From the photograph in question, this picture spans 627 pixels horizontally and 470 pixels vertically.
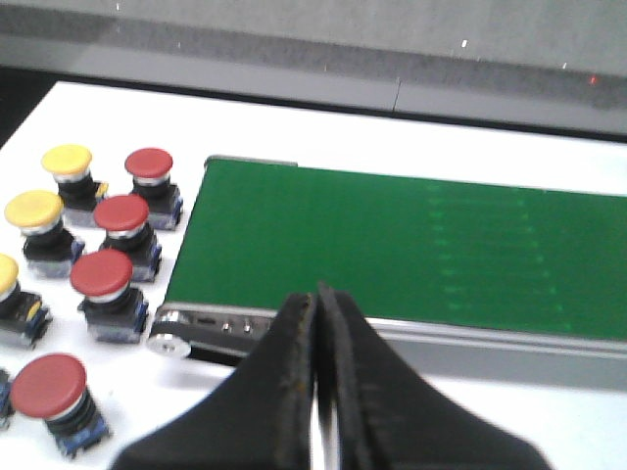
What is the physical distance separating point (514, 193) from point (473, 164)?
138 millimetres

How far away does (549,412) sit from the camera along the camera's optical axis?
35.0cm

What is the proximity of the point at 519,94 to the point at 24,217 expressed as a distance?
0.51 m

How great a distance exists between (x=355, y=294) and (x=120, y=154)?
0.31 m

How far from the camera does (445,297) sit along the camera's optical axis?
33.0cm

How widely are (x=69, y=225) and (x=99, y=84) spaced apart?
23.9 centimetres

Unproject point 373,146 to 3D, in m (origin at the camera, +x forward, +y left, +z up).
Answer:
(0.553, -0.068, 0.077)

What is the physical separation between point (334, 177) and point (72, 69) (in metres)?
0.38

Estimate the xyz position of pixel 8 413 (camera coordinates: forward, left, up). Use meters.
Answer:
(0.315, 0.200, -0.131)

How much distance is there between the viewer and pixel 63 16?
53.0 centimetres

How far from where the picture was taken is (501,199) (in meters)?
0.41

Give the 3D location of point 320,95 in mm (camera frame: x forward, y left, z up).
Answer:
(584, -8, 143)

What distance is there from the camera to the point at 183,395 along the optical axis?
341 millimetres

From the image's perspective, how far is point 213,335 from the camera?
30.5cm

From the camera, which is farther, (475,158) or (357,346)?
(475,158)

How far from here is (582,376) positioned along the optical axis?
14.60 inches

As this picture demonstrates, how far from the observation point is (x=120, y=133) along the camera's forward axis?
528mm

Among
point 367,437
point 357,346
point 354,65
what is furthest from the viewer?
point 354,65

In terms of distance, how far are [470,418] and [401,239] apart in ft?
0.99

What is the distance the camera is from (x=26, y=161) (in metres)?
0.48

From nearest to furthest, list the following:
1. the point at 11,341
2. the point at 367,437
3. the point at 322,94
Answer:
1. the point at 367,437
2. the point at 11,341
3. the point at 322,94

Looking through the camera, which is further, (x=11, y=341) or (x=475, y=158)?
(x=475, y=158)

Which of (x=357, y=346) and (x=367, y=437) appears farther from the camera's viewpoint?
(x=357, y=346)
